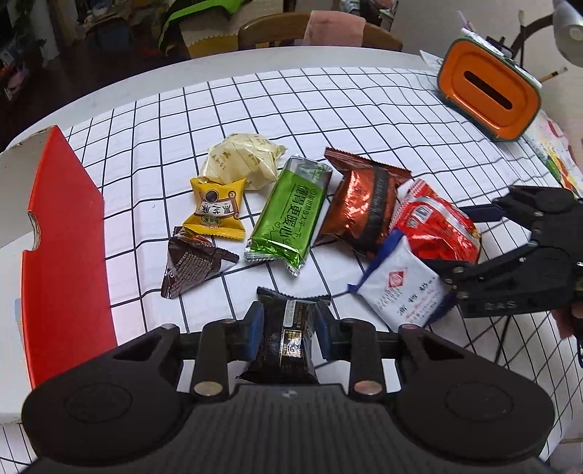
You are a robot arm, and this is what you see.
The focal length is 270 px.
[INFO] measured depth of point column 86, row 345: 13.5 centimetres
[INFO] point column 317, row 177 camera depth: 24.9 centimetres
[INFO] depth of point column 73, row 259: 15.4 centimetres
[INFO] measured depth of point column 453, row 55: 31.6 centimetres
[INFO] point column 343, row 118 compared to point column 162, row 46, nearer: point column 343, row 118
